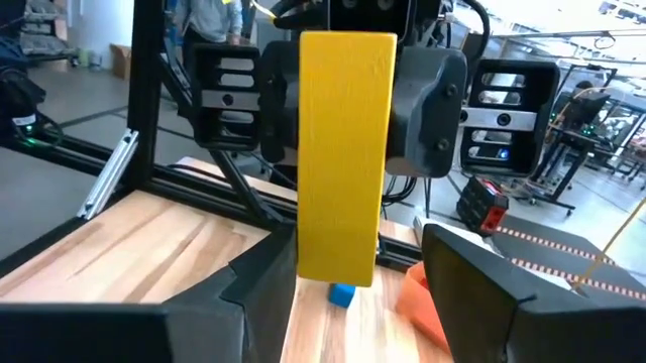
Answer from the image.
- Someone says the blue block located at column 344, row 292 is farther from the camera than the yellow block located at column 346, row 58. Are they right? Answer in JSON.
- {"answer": "yes"}
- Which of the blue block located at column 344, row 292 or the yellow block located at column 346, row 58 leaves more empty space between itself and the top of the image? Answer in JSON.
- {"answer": "the blue block"}
